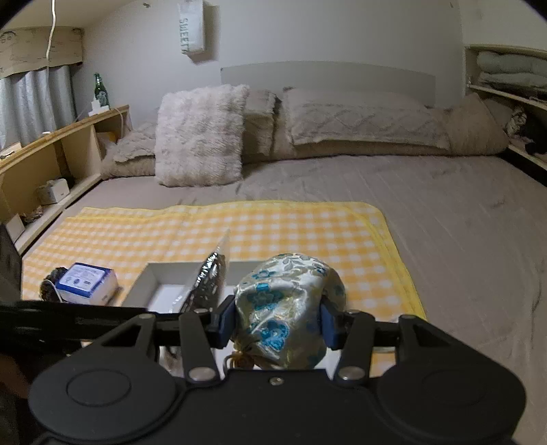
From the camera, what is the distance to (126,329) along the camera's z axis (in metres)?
0.07

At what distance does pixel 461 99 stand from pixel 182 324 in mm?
1702

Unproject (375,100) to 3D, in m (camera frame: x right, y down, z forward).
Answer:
(0.416, -0.597, 0.938)

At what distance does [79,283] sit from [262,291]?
447mm

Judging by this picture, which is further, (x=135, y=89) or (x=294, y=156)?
(x=135, y=89)

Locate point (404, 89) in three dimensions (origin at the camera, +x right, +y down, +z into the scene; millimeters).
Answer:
(666, -790, 1073)

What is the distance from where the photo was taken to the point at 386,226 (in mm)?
539

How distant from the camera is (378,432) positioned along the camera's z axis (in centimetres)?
3.6

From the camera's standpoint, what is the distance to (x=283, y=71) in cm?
105.9

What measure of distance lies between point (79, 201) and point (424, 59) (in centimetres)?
180.5

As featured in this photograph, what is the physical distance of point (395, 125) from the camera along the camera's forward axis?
86.9 centimetres

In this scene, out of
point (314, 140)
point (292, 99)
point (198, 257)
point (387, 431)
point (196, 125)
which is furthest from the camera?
point (292, 99)

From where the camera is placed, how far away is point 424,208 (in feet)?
1.92

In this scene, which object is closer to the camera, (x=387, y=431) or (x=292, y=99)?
(x=387, y=431)

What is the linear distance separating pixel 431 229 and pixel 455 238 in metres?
0.06

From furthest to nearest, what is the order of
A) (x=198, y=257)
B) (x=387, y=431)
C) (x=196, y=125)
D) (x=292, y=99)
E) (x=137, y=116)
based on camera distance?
(x=137, y=116)
(x=292, y=99)
(x=196, y=125)
(x=198, y=257)
(x=387, y=431)

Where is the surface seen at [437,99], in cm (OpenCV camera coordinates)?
(89.1, -77.9, 108.0)

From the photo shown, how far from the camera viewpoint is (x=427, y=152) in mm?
889

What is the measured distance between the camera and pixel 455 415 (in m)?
0.03

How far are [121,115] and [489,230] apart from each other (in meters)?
1.66

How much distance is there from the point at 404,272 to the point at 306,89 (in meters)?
1.01

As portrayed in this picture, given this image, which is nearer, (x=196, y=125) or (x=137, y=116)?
(x=196, y=125)

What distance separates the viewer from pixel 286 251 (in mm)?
502
